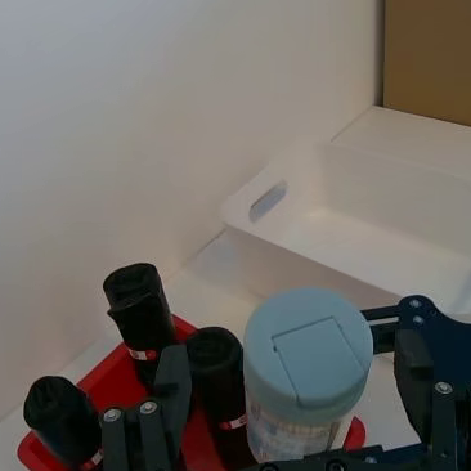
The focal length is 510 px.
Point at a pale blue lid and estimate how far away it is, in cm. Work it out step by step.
Position in the image: (308, 342)
Edges: (308, 288), (308, 422)
Apparent size = 422 − 288 = 134 px
Real size ≈ 4.9 cm
Depth = focal length × real size / apparent size = 510 × 4.9 / 134 = 18.6 cm
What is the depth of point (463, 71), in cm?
85.0
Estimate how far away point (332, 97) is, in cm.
86.7
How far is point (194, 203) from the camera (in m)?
0.662
